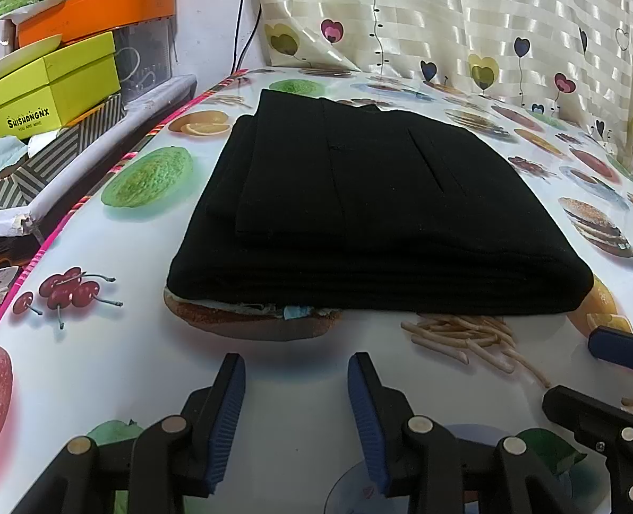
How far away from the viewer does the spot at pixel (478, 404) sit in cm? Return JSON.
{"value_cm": 11.5}
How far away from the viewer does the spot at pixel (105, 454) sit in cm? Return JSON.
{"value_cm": 6.1}
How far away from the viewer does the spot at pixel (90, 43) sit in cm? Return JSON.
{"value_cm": 27.8}
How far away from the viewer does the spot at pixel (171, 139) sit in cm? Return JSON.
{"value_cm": 27.7}
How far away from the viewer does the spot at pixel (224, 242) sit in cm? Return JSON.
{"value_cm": 14.7}
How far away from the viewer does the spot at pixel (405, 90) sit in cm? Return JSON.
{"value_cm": 45.1}
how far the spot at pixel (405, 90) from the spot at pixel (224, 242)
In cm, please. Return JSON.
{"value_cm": 43.6}
